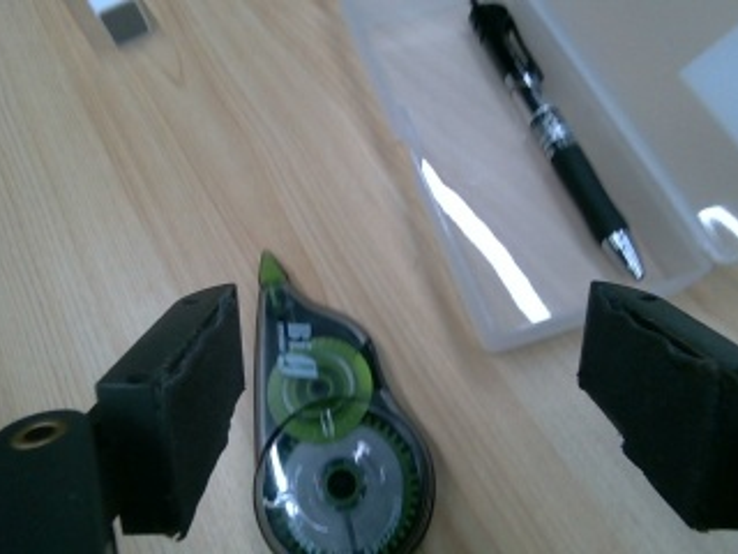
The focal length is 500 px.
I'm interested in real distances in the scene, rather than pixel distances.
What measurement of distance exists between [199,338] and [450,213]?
124mm

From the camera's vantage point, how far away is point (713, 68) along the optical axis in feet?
0.69

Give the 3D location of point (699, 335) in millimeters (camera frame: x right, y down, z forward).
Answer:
(50, 9, 76)

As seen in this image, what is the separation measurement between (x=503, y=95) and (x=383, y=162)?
2.39 inches

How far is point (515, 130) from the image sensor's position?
20.2 cm

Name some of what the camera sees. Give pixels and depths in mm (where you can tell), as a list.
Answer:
- wooden tabletop [31,197]: 202 mm
- green-and-clear plastic correction-tape dispenser [330,432]

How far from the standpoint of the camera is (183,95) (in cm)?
22.2

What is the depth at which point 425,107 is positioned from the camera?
0.690 feet

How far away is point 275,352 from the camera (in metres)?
0.15

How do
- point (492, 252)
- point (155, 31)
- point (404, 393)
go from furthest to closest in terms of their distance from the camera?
1. point (155, 31)
2. point (492, 252)
3. point (404, 393)

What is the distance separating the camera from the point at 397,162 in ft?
0.65

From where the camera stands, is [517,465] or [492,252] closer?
[517,465]

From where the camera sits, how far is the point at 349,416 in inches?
5.60

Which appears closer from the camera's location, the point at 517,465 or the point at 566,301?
the point at 517,465

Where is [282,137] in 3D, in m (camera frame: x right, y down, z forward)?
(-0.036, -0.058, 0.208)

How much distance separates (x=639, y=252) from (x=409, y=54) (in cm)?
13.1

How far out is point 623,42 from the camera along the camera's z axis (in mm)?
219

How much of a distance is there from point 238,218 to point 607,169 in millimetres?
139
